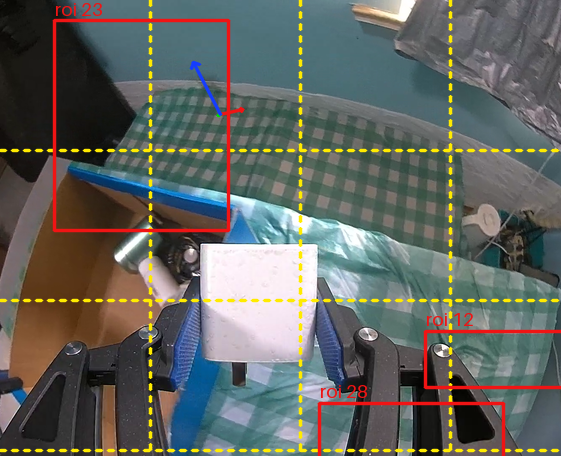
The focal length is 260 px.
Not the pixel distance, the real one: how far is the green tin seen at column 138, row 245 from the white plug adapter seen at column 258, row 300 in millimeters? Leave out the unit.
219
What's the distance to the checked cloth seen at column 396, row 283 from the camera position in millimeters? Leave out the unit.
263
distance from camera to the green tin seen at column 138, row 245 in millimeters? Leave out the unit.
258
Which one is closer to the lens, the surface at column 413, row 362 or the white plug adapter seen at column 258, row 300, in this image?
surface at column 413, row 362
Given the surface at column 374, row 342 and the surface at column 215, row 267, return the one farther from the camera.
surface at column 215, row 267
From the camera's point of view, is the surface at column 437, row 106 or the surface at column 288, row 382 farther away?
surface at column 437, row 106
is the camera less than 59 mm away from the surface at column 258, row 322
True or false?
False.
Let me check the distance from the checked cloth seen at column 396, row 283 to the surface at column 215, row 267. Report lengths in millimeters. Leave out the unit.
230
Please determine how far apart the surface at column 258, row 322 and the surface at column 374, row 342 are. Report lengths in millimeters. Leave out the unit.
44
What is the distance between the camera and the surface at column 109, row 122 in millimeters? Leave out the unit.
954
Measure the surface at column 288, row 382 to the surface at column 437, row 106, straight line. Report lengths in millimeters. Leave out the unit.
745
